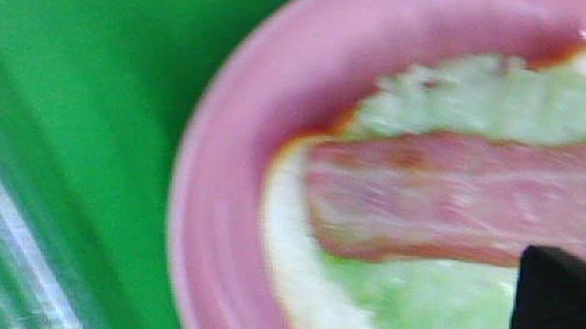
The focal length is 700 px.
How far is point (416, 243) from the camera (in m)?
0.24
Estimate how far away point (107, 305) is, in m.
0.28
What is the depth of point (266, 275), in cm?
27.0
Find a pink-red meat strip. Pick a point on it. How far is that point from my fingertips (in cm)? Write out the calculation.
Where the fingertips would meet: at (231, 300), depth ≈ 12.1 cm
Pink-red meat strip: at (460, 196), depth ≈ 23.9 cm
Ahead = object depth − fingertip depth = 23.9 − 12.1 = 11.8 cm
Right of the fingertips ≈ 7.8 cm
Down from the fingertips ≈ -0.4 cm
Total distance = √(ahead² + right² + down²) = √(11.8² + 7.8² + (-0.4)²) = 14.2 cm
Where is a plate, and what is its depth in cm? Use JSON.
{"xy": [426, 6], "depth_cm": 24.4}
